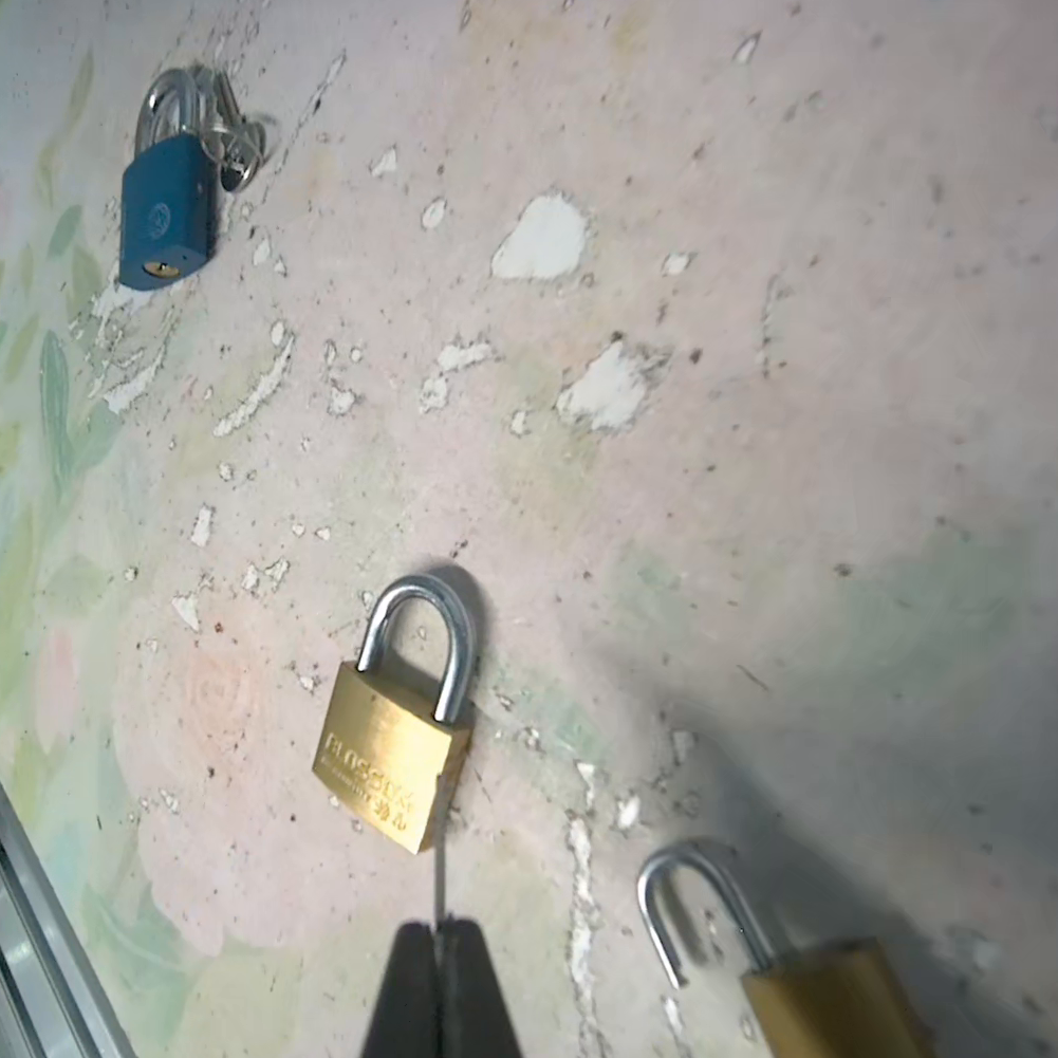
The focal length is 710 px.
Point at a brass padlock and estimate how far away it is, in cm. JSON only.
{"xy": [388, 756], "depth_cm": 15.5}
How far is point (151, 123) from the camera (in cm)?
23.8
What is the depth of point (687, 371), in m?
0.131
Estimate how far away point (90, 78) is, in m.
0.283
